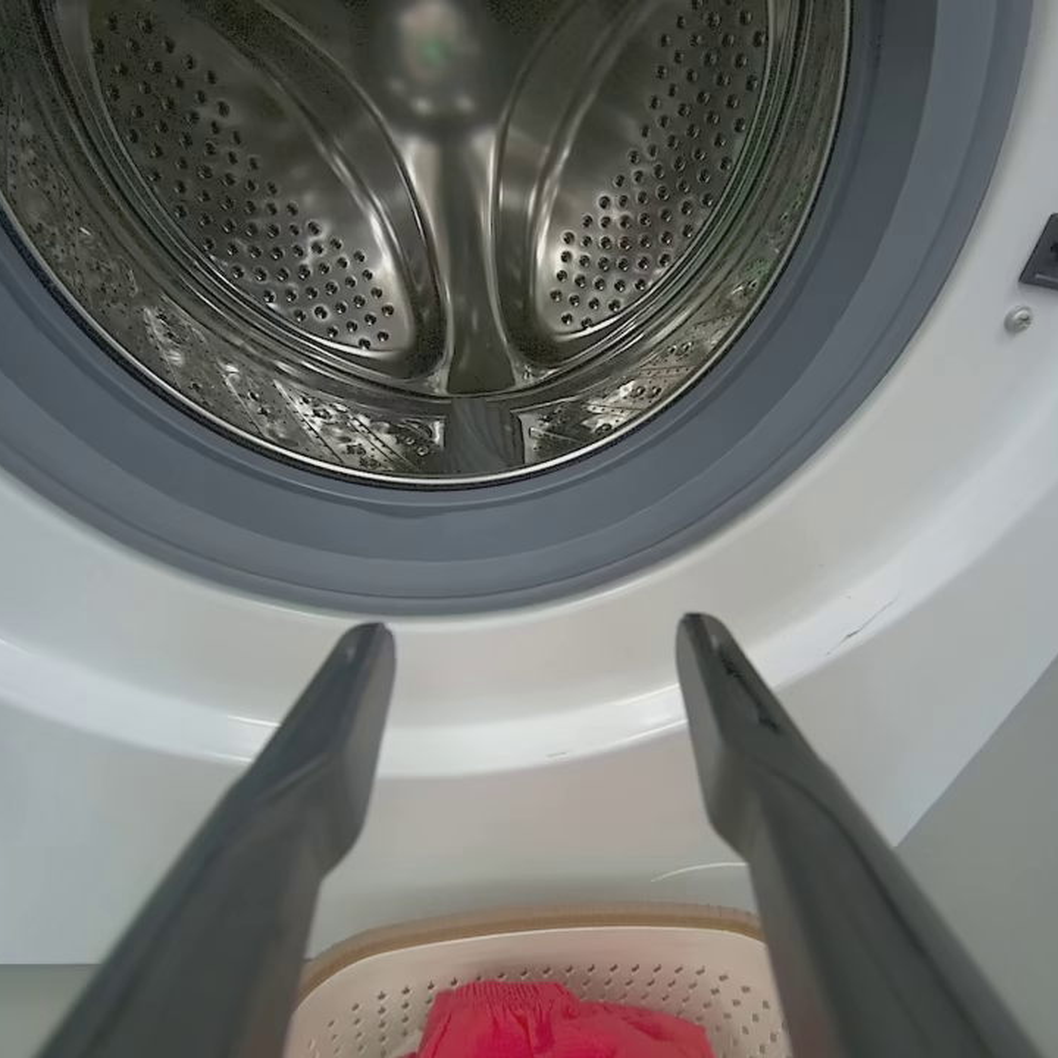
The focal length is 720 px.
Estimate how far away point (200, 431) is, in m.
0.277
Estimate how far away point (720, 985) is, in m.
0.367
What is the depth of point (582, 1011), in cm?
31.4
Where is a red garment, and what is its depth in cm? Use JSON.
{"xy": [494, 1019], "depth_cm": 30.7}
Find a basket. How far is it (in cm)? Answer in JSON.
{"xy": [664, 957], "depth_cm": 36.3}
